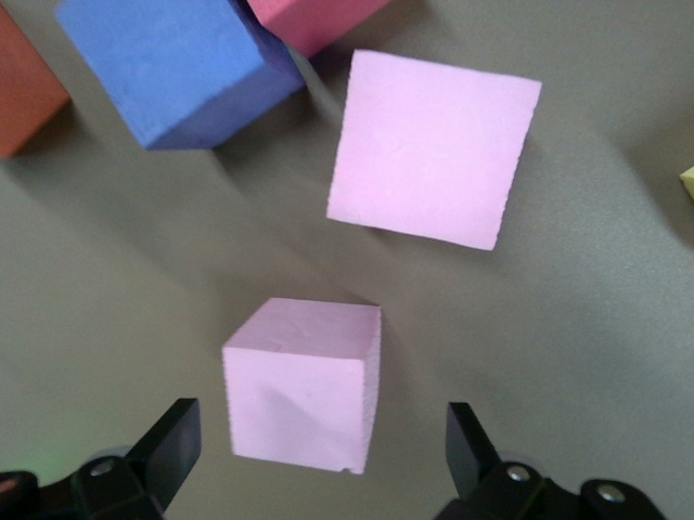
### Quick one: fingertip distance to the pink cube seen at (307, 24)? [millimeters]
157 mm

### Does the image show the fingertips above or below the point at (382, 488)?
above

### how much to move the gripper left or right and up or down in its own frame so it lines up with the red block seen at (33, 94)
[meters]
left 0.149 m, up 0.143 m

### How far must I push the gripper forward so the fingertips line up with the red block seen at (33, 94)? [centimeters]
5.7 cm

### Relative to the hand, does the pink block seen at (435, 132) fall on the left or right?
right

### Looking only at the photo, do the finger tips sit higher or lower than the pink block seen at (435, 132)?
lower

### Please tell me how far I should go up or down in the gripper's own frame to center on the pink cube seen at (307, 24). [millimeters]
up 156 mm

